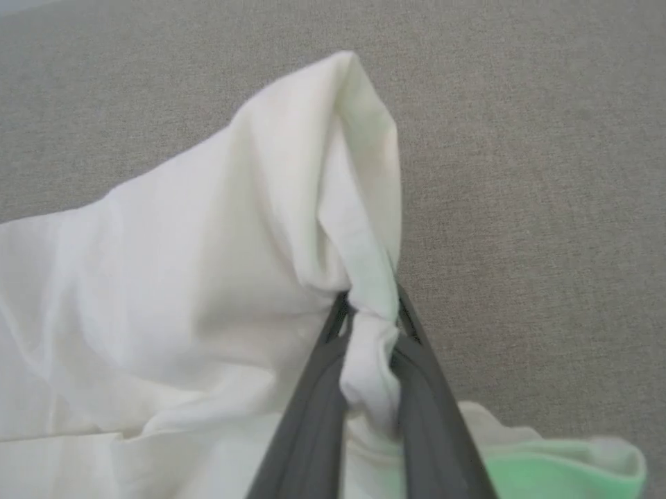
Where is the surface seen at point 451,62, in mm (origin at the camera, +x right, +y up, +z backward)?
(80, 127, -223)

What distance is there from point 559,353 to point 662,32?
0.257 metres

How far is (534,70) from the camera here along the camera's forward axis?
0.697 feet

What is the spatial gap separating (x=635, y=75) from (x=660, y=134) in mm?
50

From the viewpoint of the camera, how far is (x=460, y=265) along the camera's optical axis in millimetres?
176

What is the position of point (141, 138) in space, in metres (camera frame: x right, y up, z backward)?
(-0.123, 0.072, -0.234)

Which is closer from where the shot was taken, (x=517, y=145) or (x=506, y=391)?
(x=506, y=391)

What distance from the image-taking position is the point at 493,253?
0.574 feet

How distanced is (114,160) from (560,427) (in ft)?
0.966

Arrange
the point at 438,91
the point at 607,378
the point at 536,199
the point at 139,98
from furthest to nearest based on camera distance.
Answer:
the point at 139,98, the point at 438,91, the point at 536,199, the point at 607,378

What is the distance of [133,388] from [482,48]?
286mm

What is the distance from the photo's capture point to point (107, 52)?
0.915 feet

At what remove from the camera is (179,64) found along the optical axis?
25.7 cm

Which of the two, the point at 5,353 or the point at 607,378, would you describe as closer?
the point at 607,378

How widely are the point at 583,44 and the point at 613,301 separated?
7.27 inches

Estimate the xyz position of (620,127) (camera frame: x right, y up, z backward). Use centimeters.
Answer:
(17.7, 7.5, -18.9)

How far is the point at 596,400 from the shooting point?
0.490 feet

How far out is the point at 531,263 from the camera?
0.171 m

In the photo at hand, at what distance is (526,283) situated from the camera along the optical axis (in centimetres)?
16.8

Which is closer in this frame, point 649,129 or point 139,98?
point 649,129

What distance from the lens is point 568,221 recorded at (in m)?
0.174

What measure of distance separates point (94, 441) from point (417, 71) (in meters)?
0.275

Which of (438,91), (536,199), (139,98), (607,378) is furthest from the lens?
(139,98)
